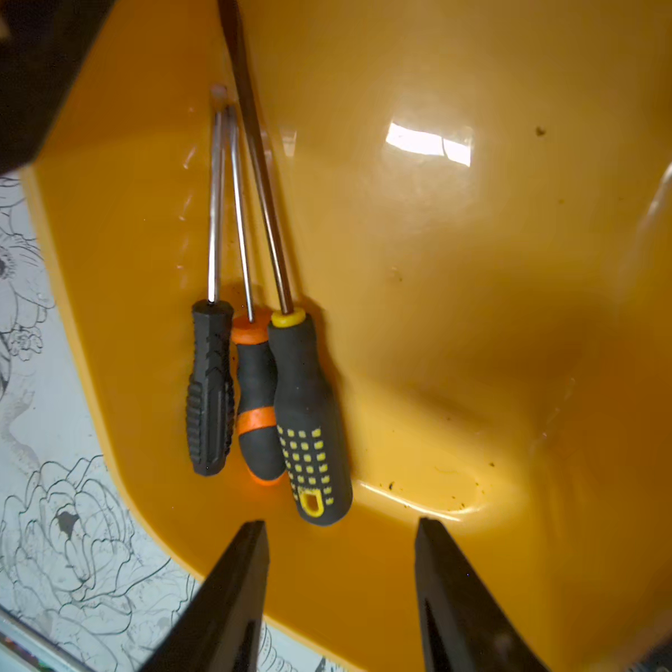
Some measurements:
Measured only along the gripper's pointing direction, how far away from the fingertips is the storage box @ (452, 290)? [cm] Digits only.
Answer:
6.1
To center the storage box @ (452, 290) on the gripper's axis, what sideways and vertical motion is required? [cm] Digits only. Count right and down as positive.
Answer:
[3.8, -4.1]
